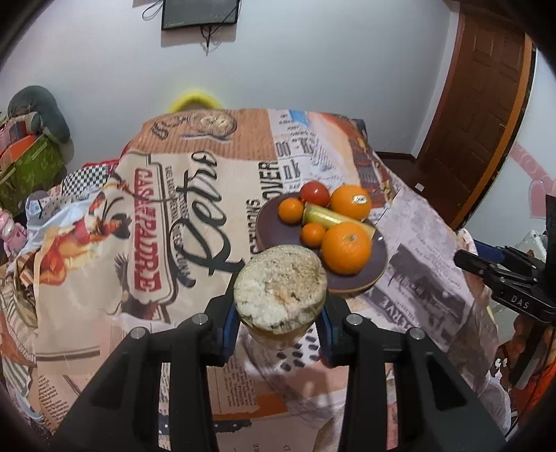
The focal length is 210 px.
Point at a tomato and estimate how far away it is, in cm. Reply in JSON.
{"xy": [313, 192], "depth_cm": 31.8}
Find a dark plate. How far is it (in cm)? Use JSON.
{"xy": [273, 233], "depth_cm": 28.7}
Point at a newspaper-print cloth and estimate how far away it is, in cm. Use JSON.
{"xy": [159, 243], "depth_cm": 26.2}
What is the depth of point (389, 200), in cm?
39.6
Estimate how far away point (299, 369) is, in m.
0.176
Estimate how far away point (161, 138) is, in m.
0.395
